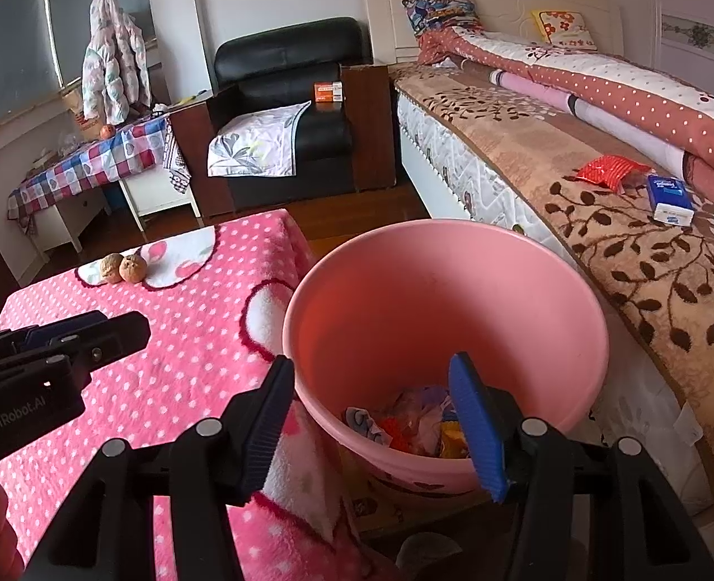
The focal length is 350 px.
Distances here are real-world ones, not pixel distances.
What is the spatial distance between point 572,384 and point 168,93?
2.196 meters

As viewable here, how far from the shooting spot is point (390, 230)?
295 millimetres

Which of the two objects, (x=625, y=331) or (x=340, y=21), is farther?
(x=340, y=21)

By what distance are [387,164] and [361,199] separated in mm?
183

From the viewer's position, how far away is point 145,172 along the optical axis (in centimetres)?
131.0

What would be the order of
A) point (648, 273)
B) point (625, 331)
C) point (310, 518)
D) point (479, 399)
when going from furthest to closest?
point (625, 331)
point (648, 273)
point (310, 518)
point (479, 399)

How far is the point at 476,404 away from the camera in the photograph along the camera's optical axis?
0.296ft

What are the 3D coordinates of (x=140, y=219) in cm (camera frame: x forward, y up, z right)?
(150.7, 35.1, -112.7)

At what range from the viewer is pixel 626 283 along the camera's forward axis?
0.258 meters

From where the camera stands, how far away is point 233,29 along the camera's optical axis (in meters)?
1.424

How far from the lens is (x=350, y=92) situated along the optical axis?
1137 mm

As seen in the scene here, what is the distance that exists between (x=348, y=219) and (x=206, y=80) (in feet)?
4.079

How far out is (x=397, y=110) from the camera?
1.209 meters

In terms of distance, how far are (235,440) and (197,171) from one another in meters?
1.476

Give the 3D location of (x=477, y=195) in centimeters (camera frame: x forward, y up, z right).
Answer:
(62.8, 18.5, 23.5)

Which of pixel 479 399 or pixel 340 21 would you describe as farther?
pixel 340 21

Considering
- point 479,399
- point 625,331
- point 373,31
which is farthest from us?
point 373,31

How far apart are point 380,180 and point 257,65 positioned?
36.26 inches

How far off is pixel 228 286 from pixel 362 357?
0.145m

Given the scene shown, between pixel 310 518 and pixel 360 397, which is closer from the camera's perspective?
pixel 310 518

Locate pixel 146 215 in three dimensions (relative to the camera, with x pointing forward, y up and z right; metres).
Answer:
(1.545, 0.379, -1.118)

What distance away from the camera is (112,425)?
21.1cm

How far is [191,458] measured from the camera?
0.065 metres
